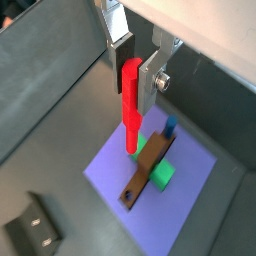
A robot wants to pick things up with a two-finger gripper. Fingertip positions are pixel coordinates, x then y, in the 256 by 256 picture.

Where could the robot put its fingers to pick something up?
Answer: [[138, 151], [172, 185]]

